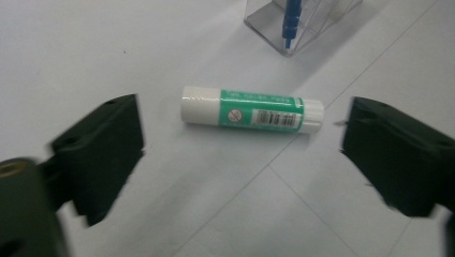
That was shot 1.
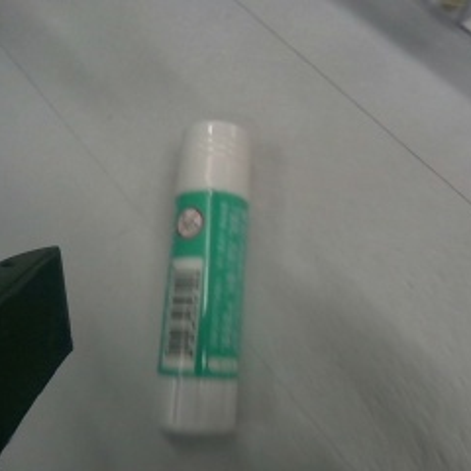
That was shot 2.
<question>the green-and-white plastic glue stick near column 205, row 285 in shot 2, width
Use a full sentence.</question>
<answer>Side to side, the width of the green-and-white plastic glue stick near column 205, row 285 in shot 2 is about 2.3 cm.</answer>
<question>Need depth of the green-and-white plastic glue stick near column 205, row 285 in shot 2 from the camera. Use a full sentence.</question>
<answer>The range from the camera to the green-and-white plastic glue stick near column 205, row 285 in shot 2 is 12.8 cm.</answer>
